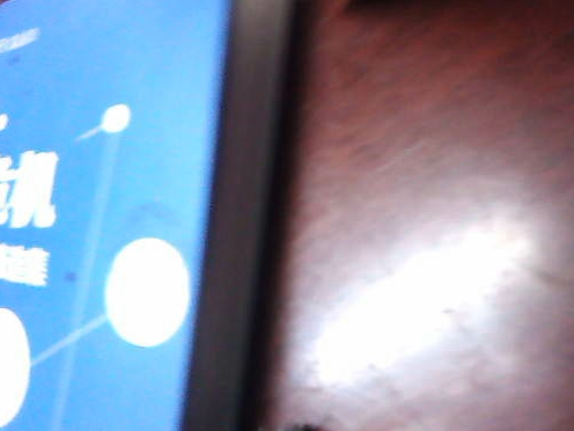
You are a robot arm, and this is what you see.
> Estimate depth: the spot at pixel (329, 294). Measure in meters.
Its depth is about 0.10 m.
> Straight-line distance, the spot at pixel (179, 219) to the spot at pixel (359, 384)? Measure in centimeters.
I'd say 5 cm.
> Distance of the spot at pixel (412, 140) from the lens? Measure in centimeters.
Around 10 cm.
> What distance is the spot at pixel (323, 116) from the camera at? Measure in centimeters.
11 cm or so.
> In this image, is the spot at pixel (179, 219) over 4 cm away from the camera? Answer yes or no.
Yes
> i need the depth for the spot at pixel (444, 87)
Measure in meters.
About 0.10 m.
